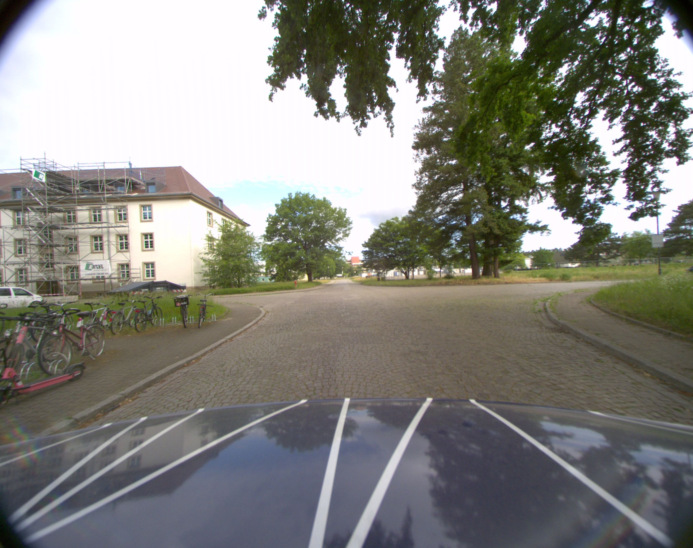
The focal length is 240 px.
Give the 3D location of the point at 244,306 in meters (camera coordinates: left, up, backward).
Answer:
(6.68, -1.92, -15.76)

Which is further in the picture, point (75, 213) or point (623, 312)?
point (75, 213)

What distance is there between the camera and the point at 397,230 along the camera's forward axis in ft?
137

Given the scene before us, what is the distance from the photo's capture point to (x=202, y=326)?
8.92 meters

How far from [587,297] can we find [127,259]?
42.0 meters

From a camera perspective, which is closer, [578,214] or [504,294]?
[578,214]

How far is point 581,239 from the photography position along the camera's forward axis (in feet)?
28.8

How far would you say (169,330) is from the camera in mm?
8594

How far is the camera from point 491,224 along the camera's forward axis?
2176 centimetres

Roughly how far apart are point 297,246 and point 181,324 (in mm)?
34591

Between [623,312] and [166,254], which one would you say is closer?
[623,312]

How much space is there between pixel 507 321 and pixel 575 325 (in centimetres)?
167

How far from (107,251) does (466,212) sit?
3991 cm

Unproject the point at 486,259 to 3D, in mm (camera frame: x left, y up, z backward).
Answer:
(-16234, 2064, -28441)

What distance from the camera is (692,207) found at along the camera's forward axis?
6958 cm

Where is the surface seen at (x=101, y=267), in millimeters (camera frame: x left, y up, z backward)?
(26380, 970, -26022)

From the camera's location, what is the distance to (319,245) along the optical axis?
152 ft

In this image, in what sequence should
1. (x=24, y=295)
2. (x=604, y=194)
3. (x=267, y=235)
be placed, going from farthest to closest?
(x=267, y=235) → (x=24, y=295) → (x=604, y=194)

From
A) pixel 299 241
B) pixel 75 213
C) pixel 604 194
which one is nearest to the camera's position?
pixel 604 194

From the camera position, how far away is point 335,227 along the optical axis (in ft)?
145

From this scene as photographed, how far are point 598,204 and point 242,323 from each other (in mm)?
14032

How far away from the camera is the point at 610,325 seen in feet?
21.1

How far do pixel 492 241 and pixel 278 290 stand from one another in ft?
84.2
